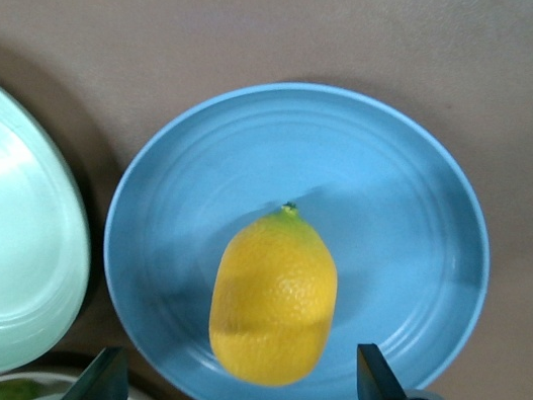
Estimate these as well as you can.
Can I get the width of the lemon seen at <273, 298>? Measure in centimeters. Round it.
I'd put it at 6cm.
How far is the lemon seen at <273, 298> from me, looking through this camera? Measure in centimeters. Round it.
It's 16cm away.
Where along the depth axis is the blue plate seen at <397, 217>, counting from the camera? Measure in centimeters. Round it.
Approximately 20cm.
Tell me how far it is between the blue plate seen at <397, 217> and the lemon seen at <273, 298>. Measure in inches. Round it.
Somewhere around 3in.
